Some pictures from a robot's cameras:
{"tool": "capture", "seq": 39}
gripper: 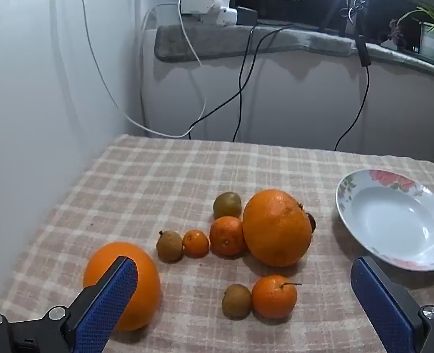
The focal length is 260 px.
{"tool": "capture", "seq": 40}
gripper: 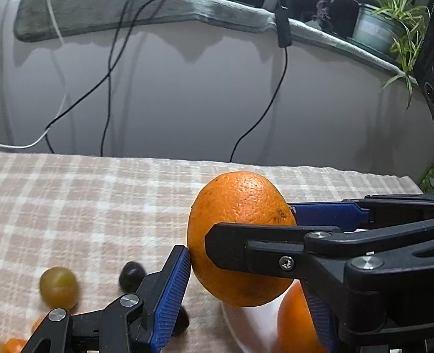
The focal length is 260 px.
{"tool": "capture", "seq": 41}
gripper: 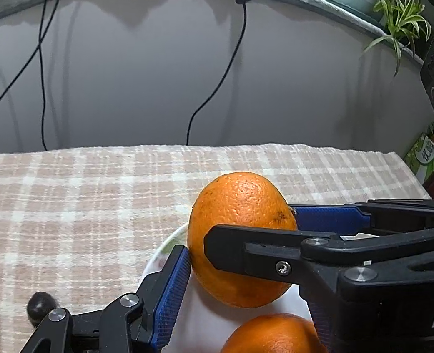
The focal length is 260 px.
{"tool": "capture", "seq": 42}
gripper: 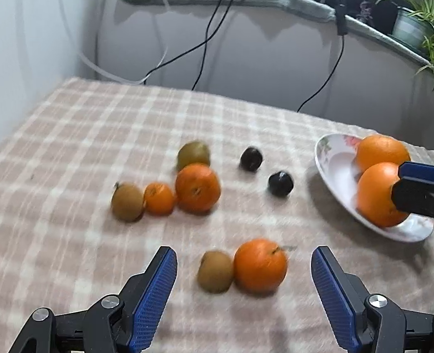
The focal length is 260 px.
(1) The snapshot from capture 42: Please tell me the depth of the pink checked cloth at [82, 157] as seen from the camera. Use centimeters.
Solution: 23.8 cm
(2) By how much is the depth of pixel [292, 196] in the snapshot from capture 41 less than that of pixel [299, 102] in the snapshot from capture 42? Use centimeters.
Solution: 31.1 cm
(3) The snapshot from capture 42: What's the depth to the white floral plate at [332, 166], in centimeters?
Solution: 28.3 cm
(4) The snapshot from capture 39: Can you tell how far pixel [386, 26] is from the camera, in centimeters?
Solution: 91.2 cm
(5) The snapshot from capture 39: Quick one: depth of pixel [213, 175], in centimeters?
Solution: 36.4 cm
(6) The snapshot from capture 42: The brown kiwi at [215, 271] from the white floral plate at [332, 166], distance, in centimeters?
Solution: 20.2 cm
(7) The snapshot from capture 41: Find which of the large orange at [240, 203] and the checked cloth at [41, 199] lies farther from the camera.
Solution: the checked cloth
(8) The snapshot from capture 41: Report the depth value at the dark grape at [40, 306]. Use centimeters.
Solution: 11.1 cm
